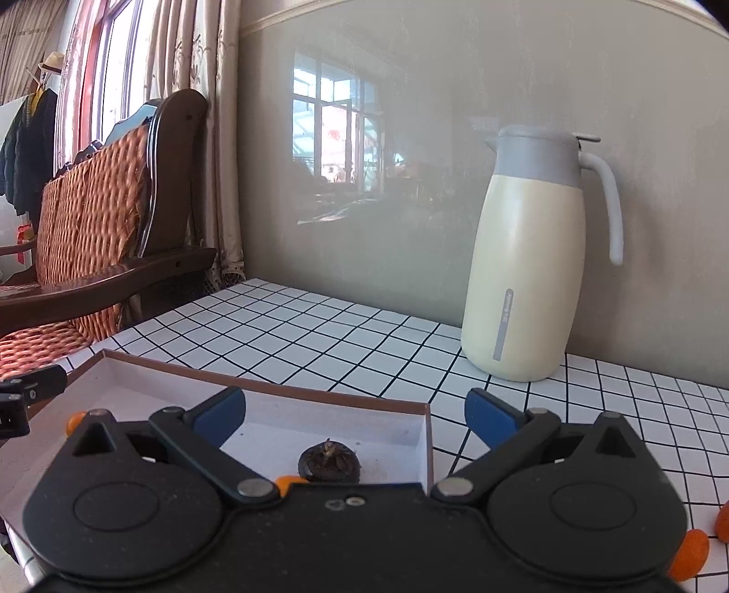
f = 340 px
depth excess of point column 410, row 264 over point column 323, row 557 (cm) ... 49.8
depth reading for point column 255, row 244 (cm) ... 70.4
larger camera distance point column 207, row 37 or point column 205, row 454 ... point column 207, row 37
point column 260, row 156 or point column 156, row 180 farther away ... point column 260, row 156
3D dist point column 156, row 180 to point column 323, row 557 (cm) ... 68.8
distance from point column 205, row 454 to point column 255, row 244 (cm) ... 68.8
